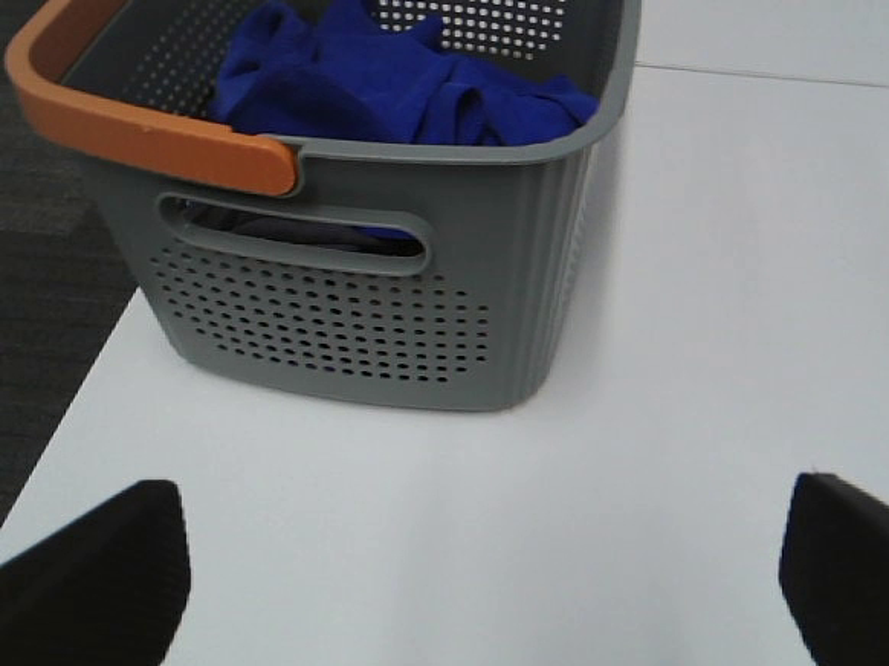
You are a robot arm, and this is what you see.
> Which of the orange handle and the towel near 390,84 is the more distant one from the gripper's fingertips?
towel
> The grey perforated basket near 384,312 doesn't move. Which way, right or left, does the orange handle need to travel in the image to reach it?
right
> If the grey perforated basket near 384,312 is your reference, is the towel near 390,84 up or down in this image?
up
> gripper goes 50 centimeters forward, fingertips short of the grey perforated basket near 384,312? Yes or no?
No.
